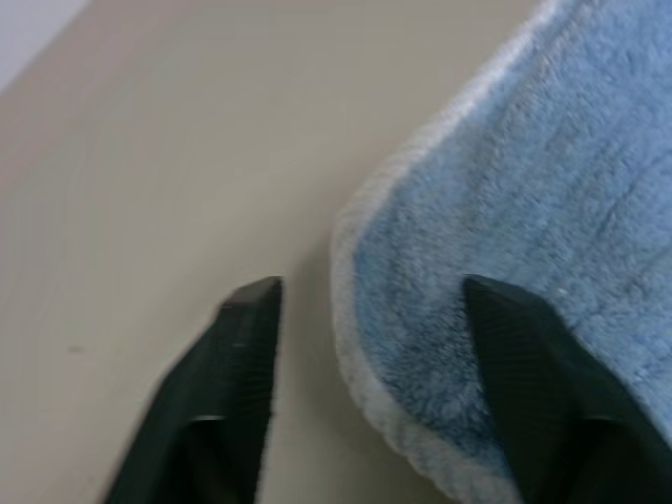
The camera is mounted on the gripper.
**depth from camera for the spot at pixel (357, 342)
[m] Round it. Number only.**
0.10

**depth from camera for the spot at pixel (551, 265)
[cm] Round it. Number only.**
10

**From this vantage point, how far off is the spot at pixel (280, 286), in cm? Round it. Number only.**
9

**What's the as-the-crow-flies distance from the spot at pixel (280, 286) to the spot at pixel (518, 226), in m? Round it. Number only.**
0.06

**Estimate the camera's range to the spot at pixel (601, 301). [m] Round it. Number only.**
0.09

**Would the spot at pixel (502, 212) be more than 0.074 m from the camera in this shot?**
Yes.

